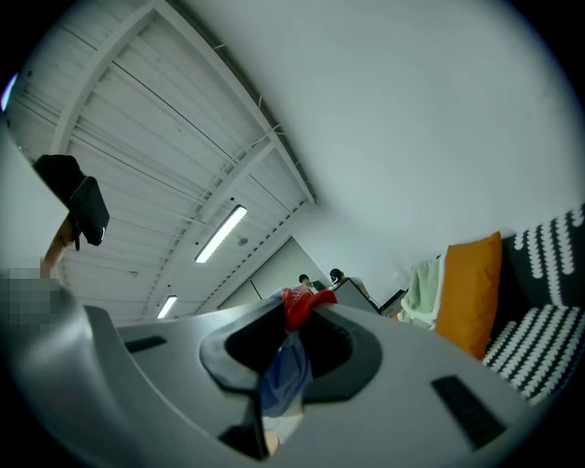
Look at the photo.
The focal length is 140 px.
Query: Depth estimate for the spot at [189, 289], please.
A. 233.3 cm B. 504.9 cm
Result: A
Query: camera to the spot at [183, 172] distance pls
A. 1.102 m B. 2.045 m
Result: A
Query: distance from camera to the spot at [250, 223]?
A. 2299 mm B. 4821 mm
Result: A
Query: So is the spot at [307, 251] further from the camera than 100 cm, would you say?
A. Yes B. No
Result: A
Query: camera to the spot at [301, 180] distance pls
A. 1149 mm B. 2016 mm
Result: B
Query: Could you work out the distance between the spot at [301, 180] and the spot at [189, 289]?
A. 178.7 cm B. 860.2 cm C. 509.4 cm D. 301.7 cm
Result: D
